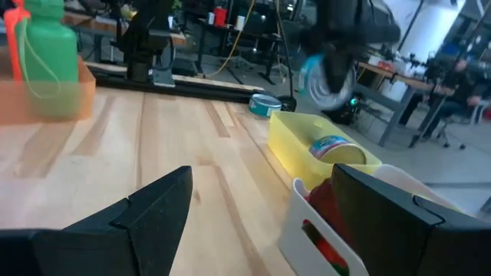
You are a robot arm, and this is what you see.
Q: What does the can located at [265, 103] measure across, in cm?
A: 8.2 centimetres
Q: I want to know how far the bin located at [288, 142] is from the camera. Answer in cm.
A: 42.0 centimetres
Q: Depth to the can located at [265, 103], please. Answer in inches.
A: 25.1 inches
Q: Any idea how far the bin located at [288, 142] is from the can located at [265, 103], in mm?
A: 237 millimetres
